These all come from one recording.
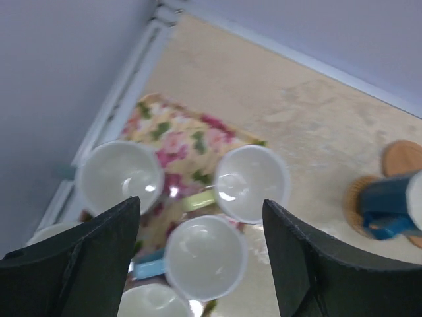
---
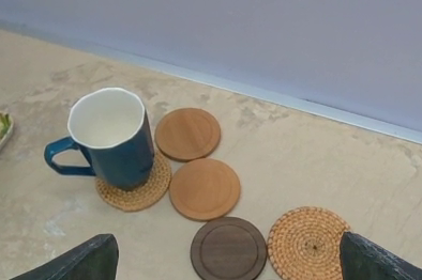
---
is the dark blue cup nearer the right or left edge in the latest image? left
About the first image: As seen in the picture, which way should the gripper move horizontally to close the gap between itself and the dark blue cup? right
